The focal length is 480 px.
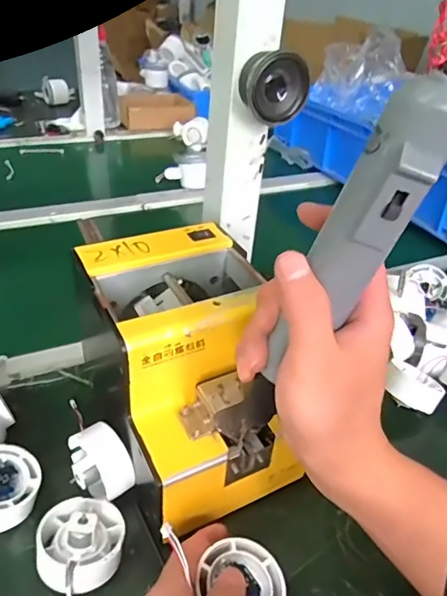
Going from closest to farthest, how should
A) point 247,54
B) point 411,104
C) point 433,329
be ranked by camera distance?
point 411,104 → point 247,54 → point 433,329

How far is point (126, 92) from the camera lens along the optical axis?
119.3 cm

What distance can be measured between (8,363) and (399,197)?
405mm

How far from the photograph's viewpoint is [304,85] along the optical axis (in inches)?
14.67

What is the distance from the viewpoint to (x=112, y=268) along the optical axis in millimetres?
350

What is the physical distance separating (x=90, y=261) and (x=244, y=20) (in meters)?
0.214

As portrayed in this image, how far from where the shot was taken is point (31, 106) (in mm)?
1226

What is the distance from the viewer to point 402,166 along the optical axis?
0.184 metres

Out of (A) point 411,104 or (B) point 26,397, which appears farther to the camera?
(B) point 26,397

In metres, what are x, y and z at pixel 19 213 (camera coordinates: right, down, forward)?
(-0.309, -0.128, 0.718)

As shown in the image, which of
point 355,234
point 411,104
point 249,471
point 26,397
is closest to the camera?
point 411,104

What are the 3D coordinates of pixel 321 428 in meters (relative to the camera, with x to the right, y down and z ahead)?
(0.048, 0.064, 0.232)

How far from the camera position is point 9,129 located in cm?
106.0

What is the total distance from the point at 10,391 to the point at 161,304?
178 mm

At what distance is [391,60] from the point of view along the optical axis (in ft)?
3.354

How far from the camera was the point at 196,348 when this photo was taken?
1.037 ft

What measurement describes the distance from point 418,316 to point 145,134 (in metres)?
0.812

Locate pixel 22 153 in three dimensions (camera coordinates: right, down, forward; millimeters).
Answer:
(-402, -288, 948)

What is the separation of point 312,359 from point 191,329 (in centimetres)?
10.4

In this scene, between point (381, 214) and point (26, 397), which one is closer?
point (381, 214)

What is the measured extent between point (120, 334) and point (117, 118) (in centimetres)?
93.6

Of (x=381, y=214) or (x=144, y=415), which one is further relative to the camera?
(x=144, y=415)

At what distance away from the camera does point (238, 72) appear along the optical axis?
1.224ft
